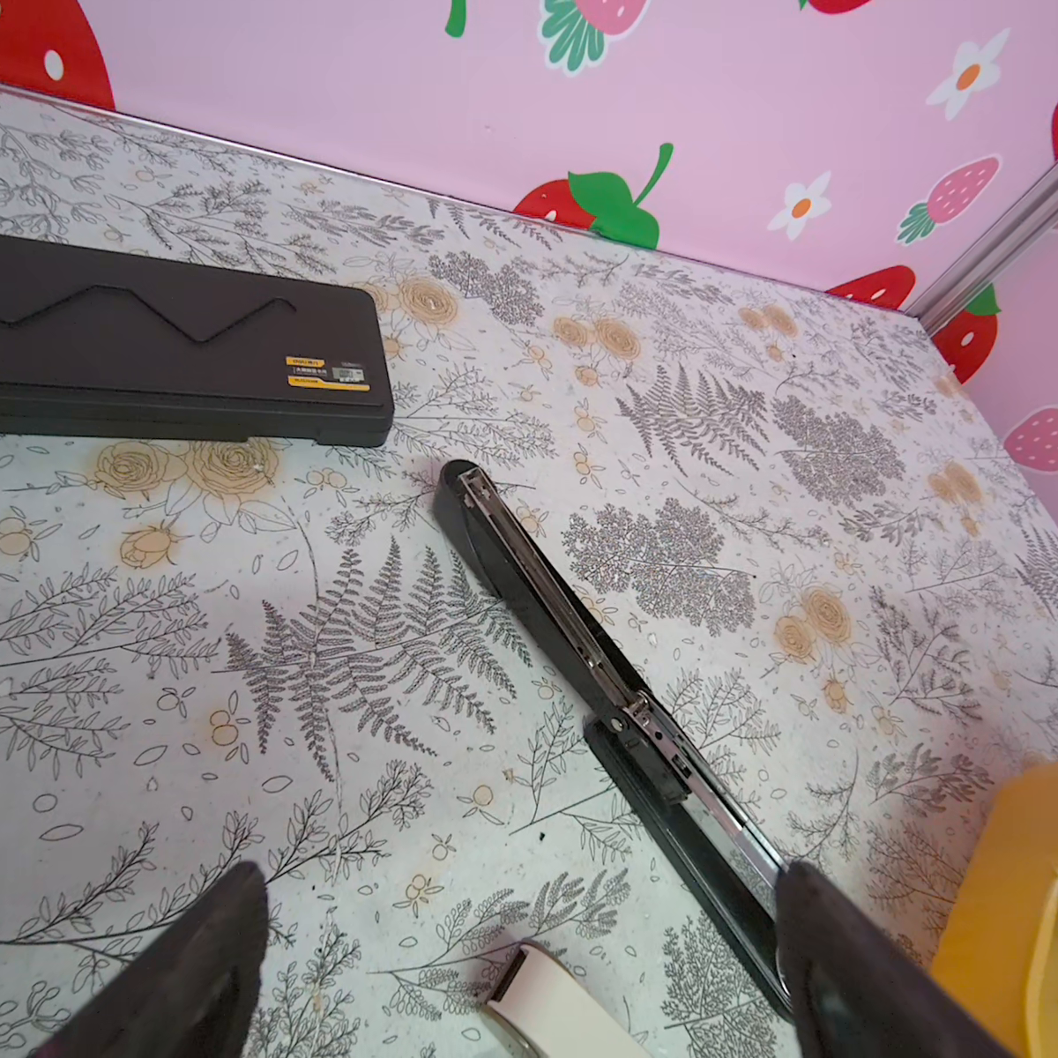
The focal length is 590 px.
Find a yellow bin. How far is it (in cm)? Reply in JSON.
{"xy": [1030, 967], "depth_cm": 23.9}
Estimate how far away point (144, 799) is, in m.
0.212
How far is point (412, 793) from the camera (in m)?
0.246
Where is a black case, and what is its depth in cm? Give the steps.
Pixel: (130, 346)
Endpoints: (45, 433), (52, 243)
Apparent span = √((52 − 45)² + (433 − 243)²) = 190 px
True span ≈ 8.9 cm
Distance from the camera = focal length × true span / apparent span = 590 × 8.9 / 190 = 27.6 cm
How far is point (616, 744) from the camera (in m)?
0.280
